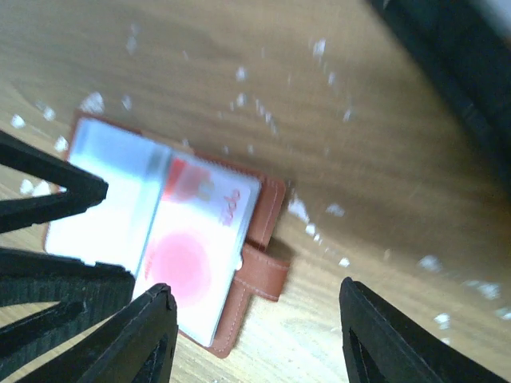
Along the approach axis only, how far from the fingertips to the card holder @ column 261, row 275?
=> 5.2 centimeters.
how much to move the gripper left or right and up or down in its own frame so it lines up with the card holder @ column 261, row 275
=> 0.2 centimeters to the right, 3.5 centimeters down.
